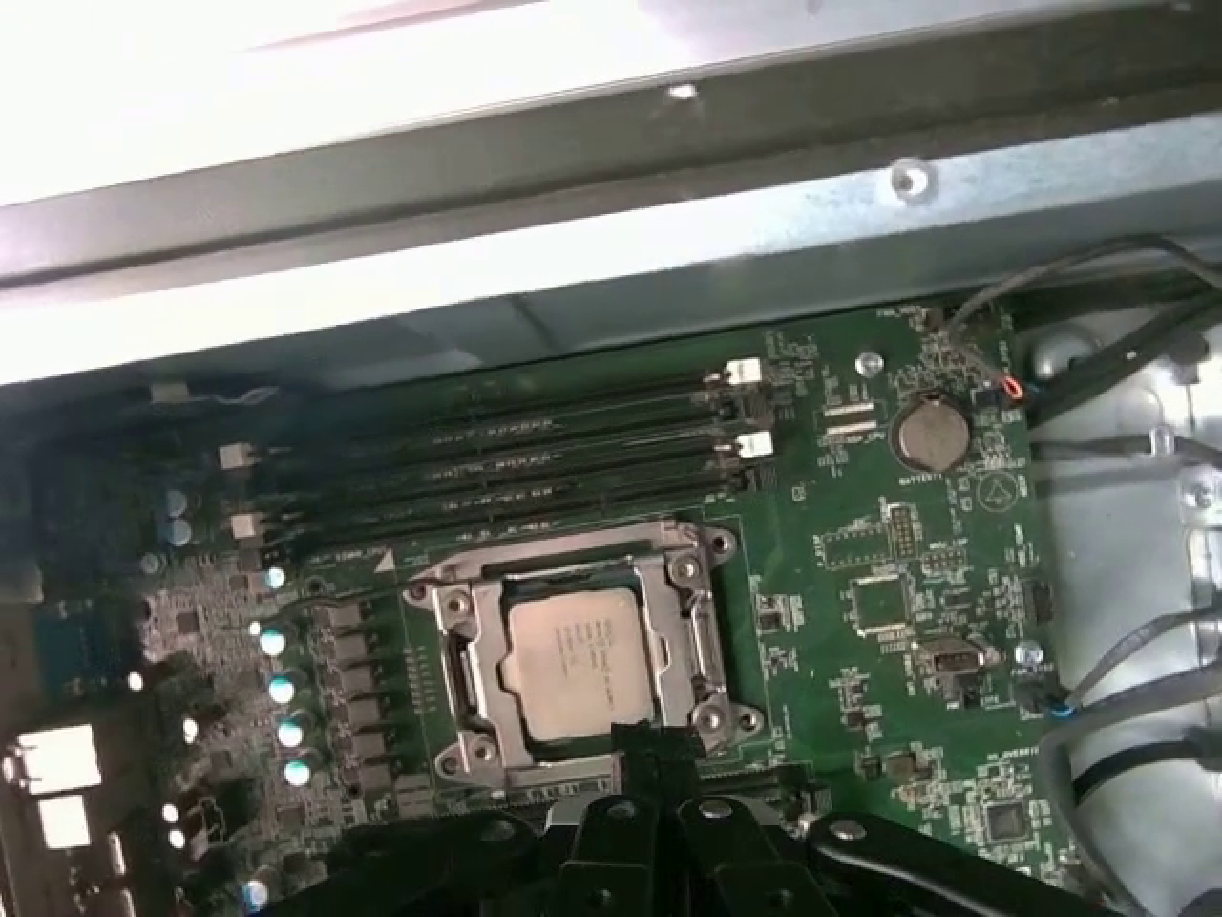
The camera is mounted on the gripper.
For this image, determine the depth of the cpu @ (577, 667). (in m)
Approximately 0.228m.
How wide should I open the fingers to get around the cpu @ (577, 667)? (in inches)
Looks like 1.8in.
